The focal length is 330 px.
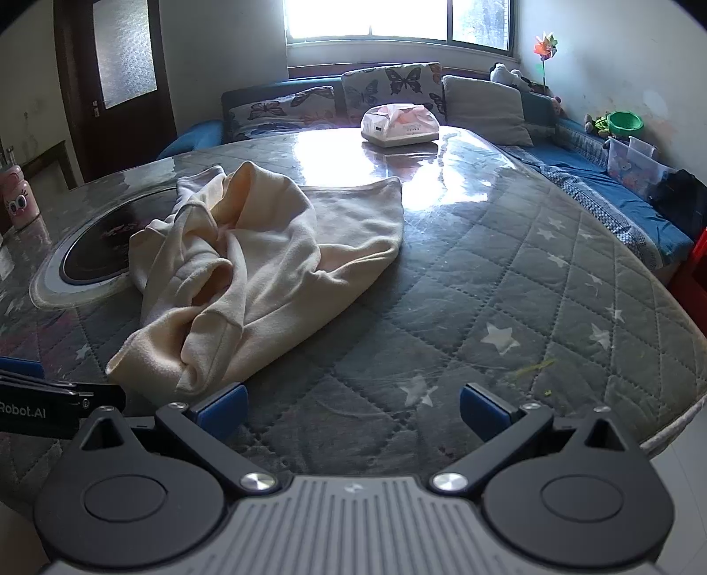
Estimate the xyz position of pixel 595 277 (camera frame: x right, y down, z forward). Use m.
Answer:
(0.221, -0.025, 0.239)

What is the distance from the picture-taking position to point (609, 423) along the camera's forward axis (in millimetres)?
63

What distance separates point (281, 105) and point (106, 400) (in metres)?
1.862

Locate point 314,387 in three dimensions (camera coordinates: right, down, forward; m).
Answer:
(-0.021, 0.045, 0.176)

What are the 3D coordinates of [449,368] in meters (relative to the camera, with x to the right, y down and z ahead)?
(0.055, 0.036, 0.181)

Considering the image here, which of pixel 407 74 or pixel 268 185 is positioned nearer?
pixel 268 185

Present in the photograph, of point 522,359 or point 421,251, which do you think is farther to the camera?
point 421,251

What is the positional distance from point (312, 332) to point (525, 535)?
17.0cm

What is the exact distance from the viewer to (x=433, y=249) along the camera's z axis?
0.270 m

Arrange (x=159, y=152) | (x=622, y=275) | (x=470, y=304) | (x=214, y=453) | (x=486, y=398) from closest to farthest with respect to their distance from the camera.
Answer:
(x=214, y=453), (x=486, y=398), (x=470, y=304), (x=622, y=275), (x=159, y=152)

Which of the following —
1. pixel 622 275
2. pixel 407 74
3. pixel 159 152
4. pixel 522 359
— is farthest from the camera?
pixel 159 152

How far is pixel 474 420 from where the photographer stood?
0.378ft

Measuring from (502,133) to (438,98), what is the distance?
1.485 feet

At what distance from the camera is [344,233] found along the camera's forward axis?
0.917ft

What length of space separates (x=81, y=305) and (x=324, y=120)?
175.1 centimetres

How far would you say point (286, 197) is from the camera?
29.2 centimetres

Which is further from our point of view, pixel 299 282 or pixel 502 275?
pixel 502 275

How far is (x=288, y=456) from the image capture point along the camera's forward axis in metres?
0.146

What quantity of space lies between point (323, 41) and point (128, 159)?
171.2cm

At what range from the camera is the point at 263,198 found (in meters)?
0.275

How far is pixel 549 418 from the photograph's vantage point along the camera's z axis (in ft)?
0.246

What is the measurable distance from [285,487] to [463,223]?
0.300m

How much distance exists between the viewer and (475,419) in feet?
0.375
